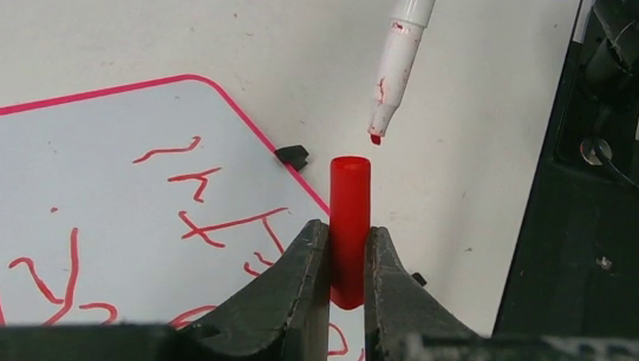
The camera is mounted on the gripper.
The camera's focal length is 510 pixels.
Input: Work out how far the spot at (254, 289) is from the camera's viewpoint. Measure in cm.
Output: 9.5 cm
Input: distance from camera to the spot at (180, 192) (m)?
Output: 0.376 m
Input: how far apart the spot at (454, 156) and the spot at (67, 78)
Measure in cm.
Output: 37.9 cm
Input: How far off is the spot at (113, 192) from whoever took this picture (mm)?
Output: 353 mm
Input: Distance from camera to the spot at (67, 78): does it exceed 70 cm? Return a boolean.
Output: false
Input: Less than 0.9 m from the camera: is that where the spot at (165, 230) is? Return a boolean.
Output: true
